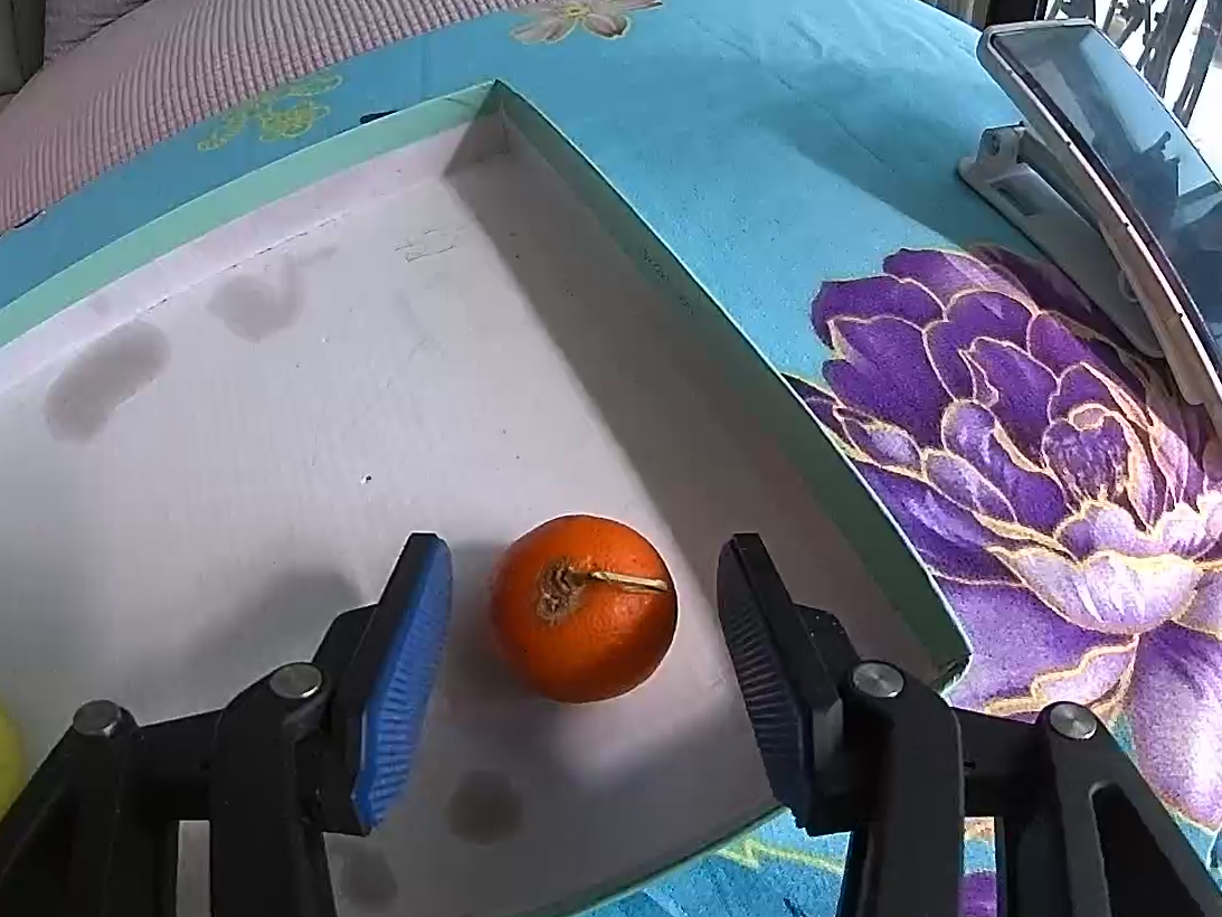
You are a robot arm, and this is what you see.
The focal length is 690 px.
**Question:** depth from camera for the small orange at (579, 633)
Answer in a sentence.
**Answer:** The distance between the lens and the small orange at (579, 633) is 11.2 centimetres.

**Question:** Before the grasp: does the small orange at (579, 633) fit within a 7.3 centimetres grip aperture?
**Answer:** Yes.

